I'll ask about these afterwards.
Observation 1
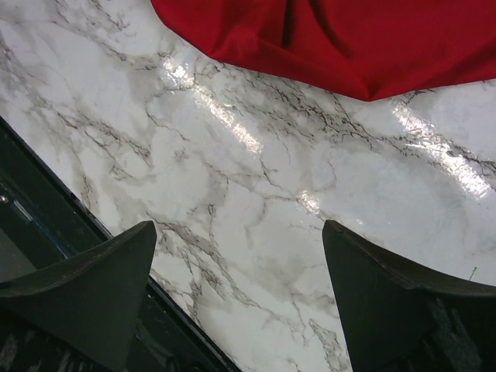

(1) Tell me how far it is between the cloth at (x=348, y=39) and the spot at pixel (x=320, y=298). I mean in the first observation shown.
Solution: The distance separating the cloth at (x=348, y=39) and the spot at pixel (x=320, y=298) is roughly 22.6 cm.
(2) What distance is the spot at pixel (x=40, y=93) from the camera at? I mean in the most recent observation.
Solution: As far as I can tell, the spot at pixel (x=40, y=93) is 34.0 cm from the camera.
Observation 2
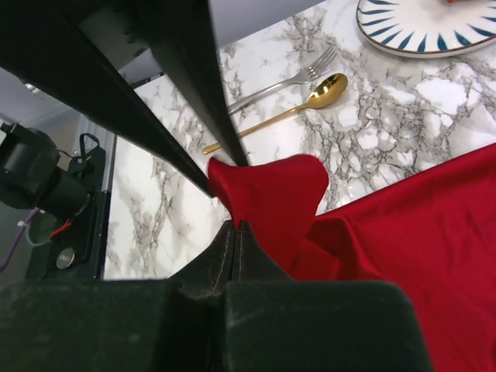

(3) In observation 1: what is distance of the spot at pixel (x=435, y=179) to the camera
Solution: Measured from the camera, the spot at pixel (x=435, y=179) is 23.4 cm away.
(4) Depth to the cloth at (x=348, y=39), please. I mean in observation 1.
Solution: The distance between the camera and the cloth at (x=348, y=39) comes out to 22.1 cm.
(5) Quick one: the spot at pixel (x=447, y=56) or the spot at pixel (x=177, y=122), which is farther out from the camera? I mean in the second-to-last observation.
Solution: From the camera's viewpoint, the farther of the spot at pixel (x=177, y=122) and the spot at pixel (x=447, y=56) is the spot at pixel (x=177, y=122).
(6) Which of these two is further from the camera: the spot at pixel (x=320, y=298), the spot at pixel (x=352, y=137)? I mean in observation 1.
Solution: Between the spot at pixel (x=320, y=298) and the spot at pixel (x=352, y=137), the one lying at greater depth is the spot at pixel (x=320, y=298).
